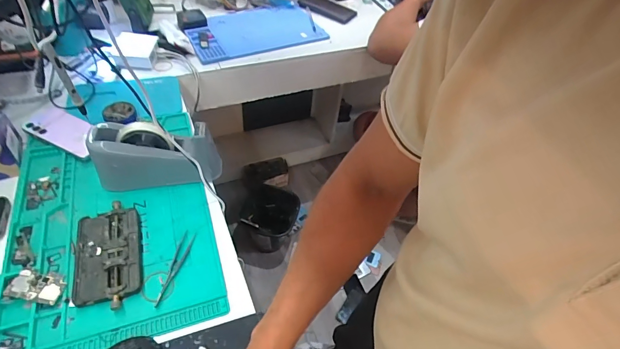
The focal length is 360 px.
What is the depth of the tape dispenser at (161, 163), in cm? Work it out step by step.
Edges: (89, 156), (219, 155)
Actual size across the line of sight: about 22.8 cm
Size in pixels = sqrt((219 - 89)^2 + (156 - 155)^2) = 130 px
Depth = focal length * actual size / size in pixels = 360 * 22.8 / 130 = 63.1 cm
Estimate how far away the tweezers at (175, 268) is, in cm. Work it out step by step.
Edges: (194, 233), (157, 307)
Actual size across the line of sight: about 12.8 cm
Size in pixels = sqrt((194 - 157)^2 + (307 - 233)^2) = 83 px
Depth = focal length * actual size / size in pixels = 360 * 12.8 / 83 = 55.5 cm
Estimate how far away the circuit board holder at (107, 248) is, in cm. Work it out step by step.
Edges: (116, 201), (112, 309)
Actual size across the line of sight: about 16.6 cm
Size in pixels = sqrt((116 - 112)^2 + (309 - 201)^2) = 108 px
Depth = focal length * actual size / size in pixels = 360 * 16.6 / 108 = 55.3 cm
